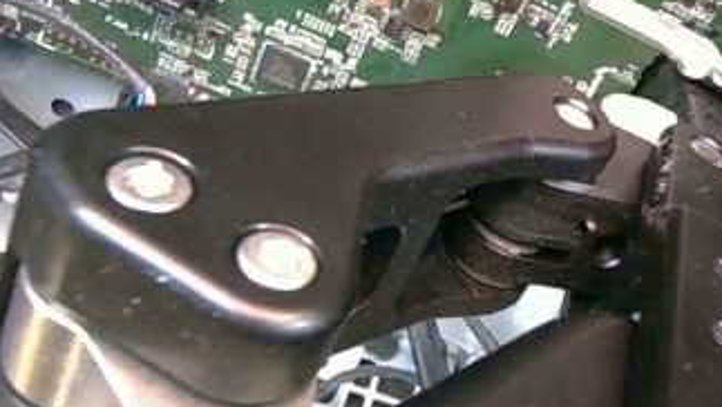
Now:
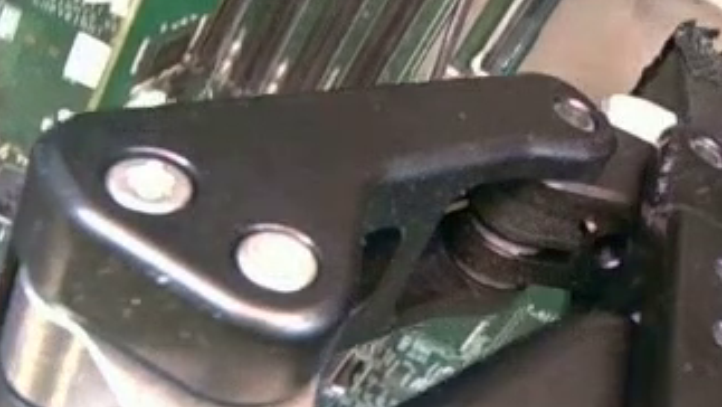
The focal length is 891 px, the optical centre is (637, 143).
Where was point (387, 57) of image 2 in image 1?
out of view
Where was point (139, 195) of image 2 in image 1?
on the gripper
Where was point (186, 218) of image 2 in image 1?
on the gripper
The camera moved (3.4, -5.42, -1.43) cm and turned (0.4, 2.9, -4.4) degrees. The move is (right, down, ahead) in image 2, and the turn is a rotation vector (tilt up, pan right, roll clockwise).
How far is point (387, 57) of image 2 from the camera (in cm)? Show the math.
Match in image 1: out of view, so can't triangulate
Estimated depth: about 18.6 cm
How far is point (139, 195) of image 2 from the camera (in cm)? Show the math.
Match in image 1: it moves with the camera, so can't triangulate
Estimated depth: about 6.7 cm
